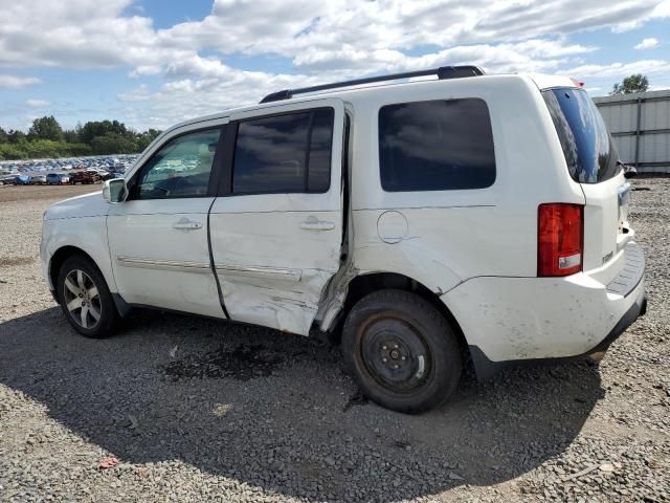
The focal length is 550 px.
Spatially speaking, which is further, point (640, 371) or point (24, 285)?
point (24, 285)

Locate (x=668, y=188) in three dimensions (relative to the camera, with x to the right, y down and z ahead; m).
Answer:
(8.36, -1.59, 13.78)

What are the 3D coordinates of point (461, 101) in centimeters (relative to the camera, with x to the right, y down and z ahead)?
(72, -85, 312)

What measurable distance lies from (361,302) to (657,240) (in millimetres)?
6209

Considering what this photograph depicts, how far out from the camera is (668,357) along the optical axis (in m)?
4.00

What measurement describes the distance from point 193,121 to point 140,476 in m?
2.64

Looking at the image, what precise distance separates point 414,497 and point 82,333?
3.76 meters

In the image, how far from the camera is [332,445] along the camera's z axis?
3.19 metres

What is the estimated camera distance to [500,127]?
2.99m

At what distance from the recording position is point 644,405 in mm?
3402

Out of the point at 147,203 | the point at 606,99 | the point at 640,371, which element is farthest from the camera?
the point at 606,99

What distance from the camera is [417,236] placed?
10.5 feet

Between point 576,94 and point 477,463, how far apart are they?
7.45 ft

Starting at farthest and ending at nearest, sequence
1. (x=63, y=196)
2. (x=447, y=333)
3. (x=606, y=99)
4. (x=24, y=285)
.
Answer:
(x=63, y=196) > (x=606, y=99) > (x=24, y=285) > (x=447, y=333)

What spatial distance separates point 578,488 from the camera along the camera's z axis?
8.84ft

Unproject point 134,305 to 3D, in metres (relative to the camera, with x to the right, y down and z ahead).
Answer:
(-1.77, 0.48, 4.85)

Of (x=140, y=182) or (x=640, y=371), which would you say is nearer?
(x=640, y=371)

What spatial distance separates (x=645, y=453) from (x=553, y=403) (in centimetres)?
64

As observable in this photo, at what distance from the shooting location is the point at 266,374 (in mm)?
4160

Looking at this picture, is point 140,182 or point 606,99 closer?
point 140,182

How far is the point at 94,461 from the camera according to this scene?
3146 millimetres

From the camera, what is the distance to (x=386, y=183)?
10.9 ft

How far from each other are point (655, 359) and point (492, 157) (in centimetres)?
220
